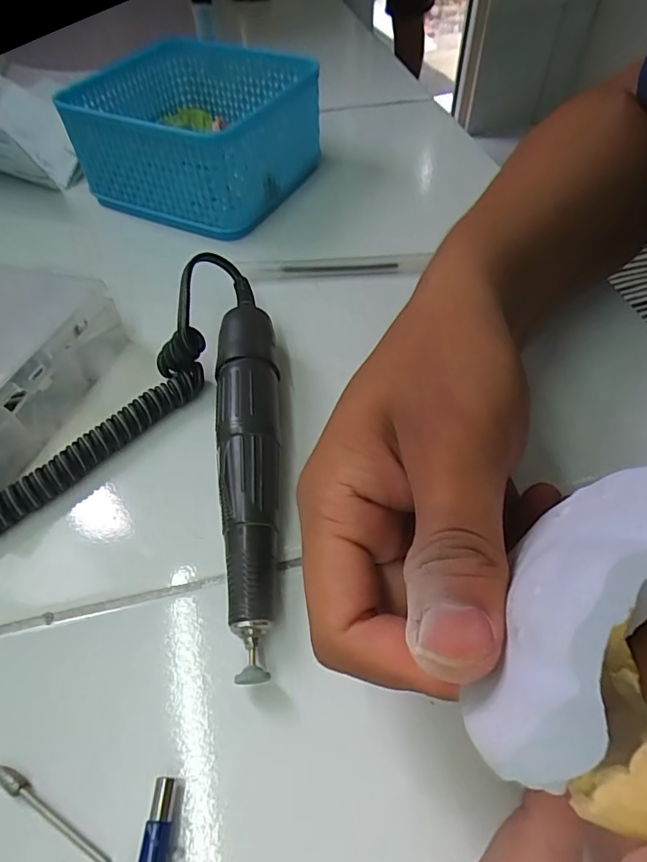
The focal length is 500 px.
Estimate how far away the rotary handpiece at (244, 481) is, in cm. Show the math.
Opposite edges: (246, 280), (244, 684)
Physical size: about 16.8 cm
Apparent size = sqrt((246 - 244)^2 + (684 - 280)^2) = 404 px
Distance from the camera = focal length * physical size / apparent size = 500 * 16.8 / 404 = 20.8 cm
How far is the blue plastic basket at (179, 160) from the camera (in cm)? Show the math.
Opposite edges: (54, 106), (319, 106)
Physical size: about 17.9 cm
Apparent size = 319 - 54 = 265 px
Distance from the camera = focal length * physical size / apparent size = 500 * 17.9 / 265 = 33.8 cm
